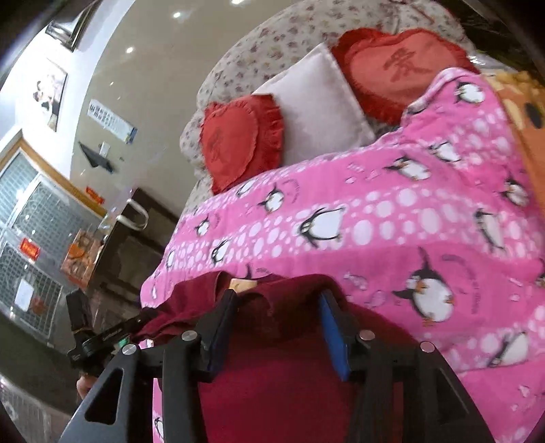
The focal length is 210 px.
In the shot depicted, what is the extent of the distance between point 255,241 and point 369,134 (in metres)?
0.47

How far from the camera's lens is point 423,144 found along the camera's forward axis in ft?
0.69

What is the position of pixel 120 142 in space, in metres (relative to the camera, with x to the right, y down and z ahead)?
(-1.178, -0.767, 1.158)

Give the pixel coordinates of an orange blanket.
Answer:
(524,112)

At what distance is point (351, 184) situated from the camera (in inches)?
8.67

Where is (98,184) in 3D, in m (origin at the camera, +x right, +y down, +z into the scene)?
(-1.819, -0.598, 1.551)

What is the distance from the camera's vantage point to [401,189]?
6.66 inches

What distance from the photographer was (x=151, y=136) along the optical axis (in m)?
1.14

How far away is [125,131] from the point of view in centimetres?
108.5

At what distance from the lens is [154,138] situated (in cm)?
115.3

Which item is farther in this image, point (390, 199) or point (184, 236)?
point (184, 236)

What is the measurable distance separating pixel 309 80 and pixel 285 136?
0.630 ft

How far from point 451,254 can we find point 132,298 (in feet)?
8.41

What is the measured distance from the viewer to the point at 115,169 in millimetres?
1389

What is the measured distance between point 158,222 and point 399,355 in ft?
7.41

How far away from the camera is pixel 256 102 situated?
49.4 centimetres

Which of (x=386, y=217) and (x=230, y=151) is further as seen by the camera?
(x=230, y=151)

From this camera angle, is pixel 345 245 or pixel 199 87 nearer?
pixel 345 245

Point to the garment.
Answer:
[279, 375]
